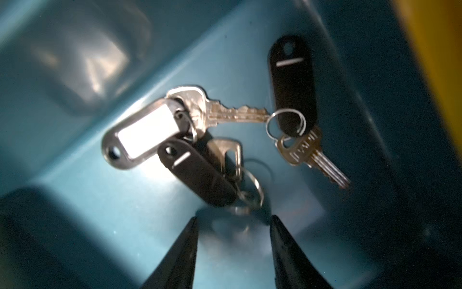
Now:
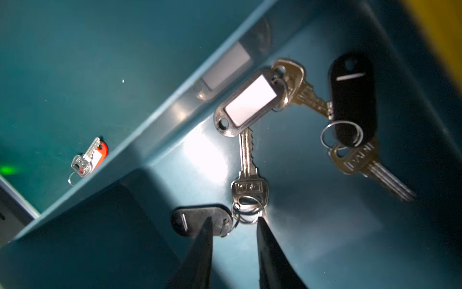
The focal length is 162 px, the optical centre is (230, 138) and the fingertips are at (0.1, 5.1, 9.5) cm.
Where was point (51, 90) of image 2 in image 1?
out of view
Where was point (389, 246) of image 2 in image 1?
[329, 230]
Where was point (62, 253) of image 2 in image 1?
out of view
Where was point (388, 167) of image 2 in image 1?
[328, 155]
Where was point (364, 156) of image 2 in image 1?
[308, 146]
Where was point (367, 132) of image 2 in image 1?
[309, 120]
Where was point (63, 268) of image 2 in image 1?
out of view
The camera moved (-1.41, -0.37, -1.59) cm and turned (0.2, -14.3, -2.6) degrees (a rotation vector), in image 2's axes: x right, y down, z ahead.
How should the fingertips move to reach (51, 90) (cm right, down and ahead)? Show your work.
In image 1: out of view, so can't triangulate
Depth by eye ≈ 19.6 cm
Right of the camera ≈ -21.7 cm
Down from the camera ≈ -5.4 cm
From the fingertips = (right, down, depth) − fingertips = (-21.7, -5.4, 19.6) − (0.1, 5.1, 9.5) = (-21.8, -10.5, 10.1) cm
If I closed now, would that point be between the fingertips? no
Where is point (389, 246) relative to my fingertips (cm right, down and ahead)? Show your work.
In image 1: (329, 230)
Lens distortion: small, but non-square pixels can throw off triangulation
Depth by eye ≈ 10.0 cm
Right of the camera ≈ 9.8 cm
Down from the camera ≈ 6.2 cm
From the fingertips = (right, down, depth) − fingertips = (9.8, 6.2, 10.0) − (0.1, 5.1, 9.5) = (9.7, 1.1, 0.5) cm
If I closed now, would that point be between the fingertips? no
